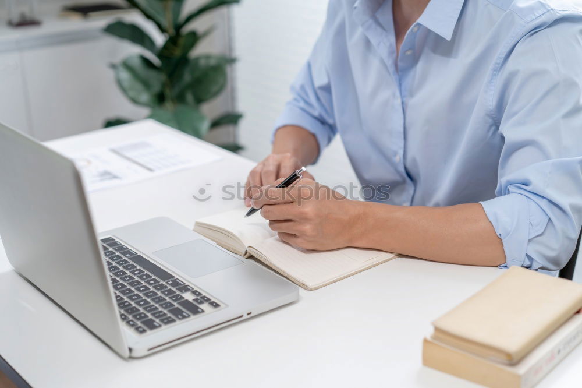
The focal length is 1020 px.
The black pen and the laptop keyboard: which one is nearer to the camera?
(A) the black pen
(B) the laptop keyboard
(B) the laptop keyboard
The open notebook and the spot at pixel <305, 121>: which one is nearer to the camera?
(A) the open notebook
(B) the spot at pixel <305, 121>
(A) the open notebook
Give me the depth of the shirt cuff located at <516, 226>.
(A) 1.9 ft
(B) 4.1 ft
(B) 4.1 ft
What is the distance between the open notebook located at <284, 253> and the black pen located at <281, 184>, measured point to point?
0.3 ft.
